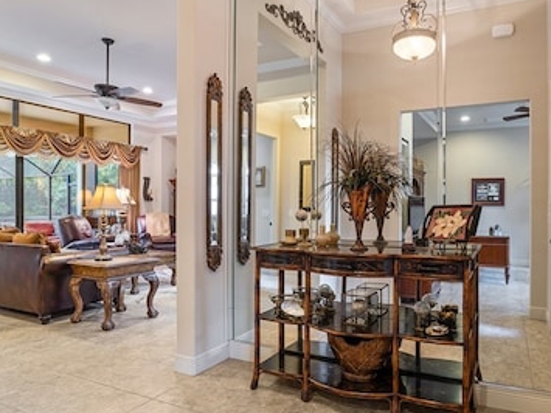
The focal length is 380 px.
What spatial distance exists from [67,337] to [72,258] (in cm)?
101

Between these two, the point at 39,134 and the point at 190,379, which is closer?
the point at 190,379

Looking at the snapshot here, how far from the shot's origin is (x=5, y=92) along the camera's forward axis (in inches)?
287

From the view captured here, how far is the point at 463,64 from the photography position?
2.55 meters

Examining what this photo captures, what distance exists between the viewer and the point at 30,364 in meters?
3.46

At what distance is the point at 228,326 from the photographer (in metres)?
3.31

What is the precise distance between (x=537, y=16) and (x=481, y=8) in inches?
15.8

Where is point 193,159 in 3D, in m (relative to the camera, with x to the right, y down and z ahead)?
(-0.58, -0.35, 3.05)

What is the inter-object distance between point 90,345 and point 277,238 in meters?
2.01

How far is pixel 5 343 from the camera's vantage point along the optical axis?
4014mm

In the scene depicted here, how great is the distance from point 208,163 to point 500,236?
221cm

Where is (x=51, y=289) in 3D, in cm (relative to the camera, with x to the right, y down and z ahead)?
(-240, 92, 475)

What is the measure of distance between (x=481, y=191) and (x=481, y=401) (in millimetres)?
1334

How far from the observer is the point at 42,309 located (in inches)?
183

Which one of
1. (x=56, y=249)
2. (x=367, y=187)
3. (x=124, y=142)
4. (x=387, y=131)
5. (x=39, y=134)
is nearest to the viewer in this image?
(x=367, y=187)

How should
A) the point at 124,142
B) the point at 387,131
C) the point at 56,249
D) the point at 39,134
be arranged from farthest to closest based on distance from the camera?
the point at 124,142 → the point at 39,134 → the point at 56,249 → the point at 387,131

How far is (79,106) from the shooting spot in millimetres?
8348

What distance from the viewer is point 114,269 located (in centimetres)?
447

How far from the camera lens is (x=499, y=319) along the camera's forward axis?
2.41 meters

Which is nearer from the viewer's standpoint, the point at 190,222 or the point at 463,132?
the point at 463,132

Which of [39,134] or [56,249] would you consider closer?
[56,249]

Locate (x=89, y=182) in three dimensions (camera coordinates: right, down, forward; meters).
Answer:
(-3.90, -0.52, 9.19)

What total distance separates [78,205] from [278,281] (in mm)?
7441
